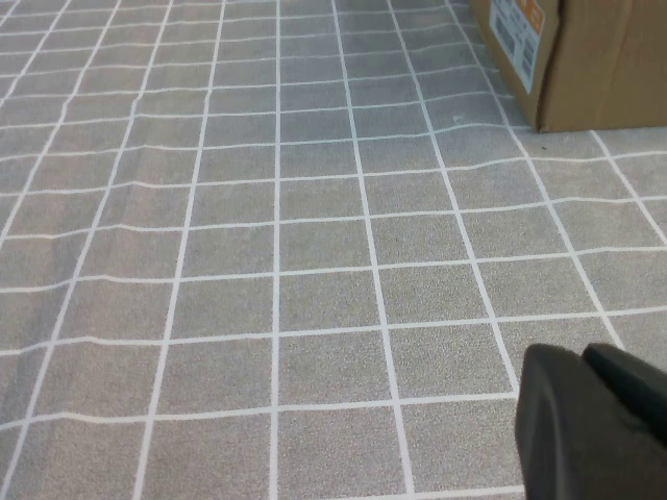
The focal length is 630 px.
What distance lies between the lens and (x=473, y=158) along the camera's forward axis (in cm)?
37.7

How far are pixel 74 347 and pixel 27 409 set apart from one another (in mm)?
34

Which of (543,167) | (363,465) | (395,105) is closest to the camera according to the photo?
(363,465)

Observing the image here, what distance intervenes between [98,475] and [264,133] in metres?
0.241

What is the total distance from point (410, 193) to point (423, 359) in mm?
118

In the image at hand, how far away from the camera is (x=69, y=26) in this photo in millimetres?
551

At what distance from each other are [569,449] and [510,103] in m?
0.381

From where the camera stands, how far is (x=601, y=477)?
68mm

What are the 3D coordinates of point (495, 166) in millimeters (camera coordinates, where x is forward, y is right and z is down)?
(371, 97, -57)

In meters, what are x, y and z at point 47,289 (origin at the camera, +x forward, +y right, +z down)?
(0.313, -0.139, 0.012)

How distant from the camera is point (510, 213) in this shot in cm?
33.8

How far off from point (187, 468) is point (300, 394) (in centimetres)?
5.2

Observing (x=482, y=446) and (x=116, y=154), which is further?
(x=116, y=154)

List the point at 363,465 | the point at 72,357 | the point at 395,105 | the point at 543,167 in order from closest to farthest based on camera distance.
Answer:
the point at 363,465
the point at 72,357
the point at 543,167
the point at 395,105

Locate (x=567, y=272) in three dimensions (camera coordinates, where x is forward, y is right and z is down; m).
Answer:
(0.304, 0.114, 0.004)

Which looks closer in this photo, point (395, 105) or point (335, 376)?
point (335, 376)

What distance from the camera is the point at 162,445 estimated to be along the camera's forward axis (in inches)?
9.67

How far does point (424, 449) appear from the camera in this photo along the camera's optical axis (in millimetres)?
239

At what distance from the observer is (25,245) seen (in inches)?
13.29

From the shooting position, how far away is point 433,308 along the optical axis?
291 mm

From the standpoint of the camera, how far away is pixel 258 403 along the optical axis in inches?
10.13

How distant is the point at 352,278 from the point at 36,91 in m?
0.306

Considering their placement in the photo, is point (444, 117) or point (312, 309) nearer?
point (312, 309)
